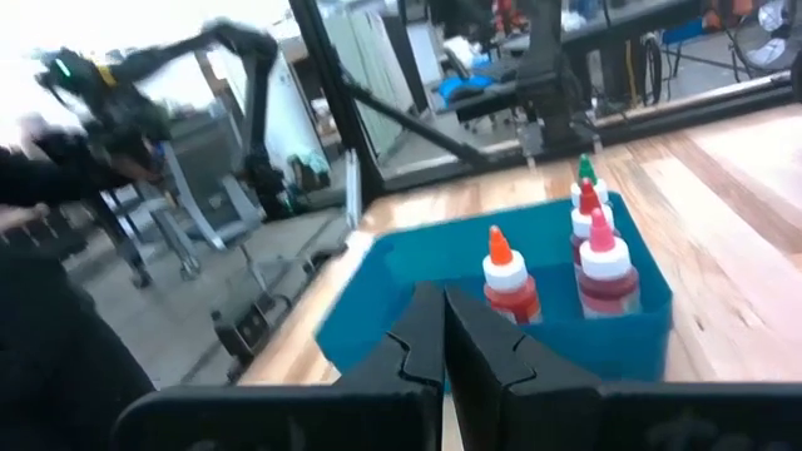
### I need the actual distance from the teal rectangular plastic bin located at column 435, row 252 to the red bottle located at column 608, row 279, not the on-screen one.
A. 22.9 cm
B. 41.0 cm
A

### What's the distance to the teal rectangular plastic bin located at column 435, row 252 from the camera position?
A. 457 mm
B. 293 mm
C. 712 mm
A

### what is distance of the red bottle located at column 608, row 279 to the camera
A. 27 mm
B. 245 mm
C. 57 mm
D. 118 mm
B

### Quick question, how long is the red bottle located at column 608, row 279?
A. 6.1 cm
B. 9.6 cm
A

